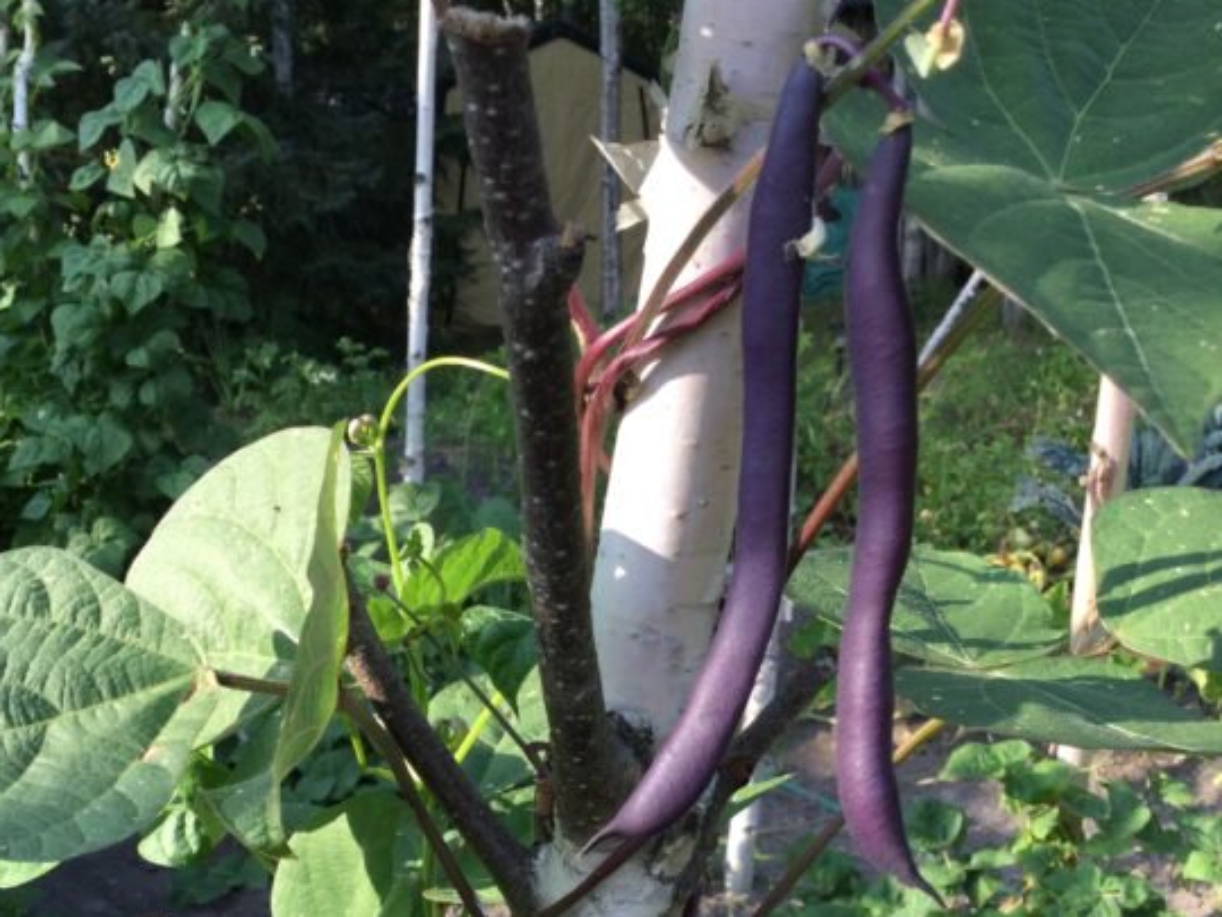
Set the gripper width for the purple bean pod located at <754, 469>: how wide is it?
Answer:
10 millimetres
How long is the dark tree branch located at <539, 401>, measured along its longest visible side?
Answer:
169 millimetres
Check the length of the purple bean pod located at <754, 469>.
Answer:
152 millimetres
